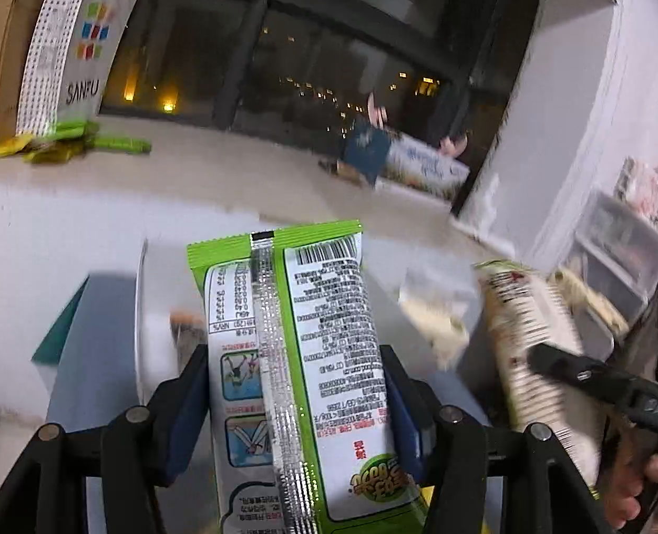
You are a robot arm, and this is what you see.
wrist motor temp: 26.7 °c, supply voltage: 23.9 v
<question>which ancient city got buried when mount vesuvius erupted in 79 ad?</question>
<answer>pompeii was buried by the eruption, along with nearby herculaneum.</answer>
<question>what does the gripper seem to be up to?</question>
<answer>picking up or holding a snack pack</answer>
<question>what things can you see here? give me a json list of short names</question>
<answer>["green and white snack pack", "black gripper jaws", "second snack pack", "window", "windowsill", "white sanfu bag", "small green and yellow packets", "clear plastic containers", "hand"]</answer>
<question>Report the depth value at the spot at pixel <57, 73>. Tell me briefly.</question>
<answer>364 millimetres or so.</answer>
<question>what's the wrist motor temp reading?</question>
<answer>26.7 °c</answer>
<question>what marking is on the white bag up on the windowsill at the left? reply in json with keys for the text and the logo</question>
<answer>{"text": "sanfu", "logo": "a grid of small colourful squares"}</answer>
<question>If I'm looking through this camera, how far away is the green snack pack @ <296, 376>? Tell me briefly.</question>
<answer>Depth: 106 millimetres.</answer>
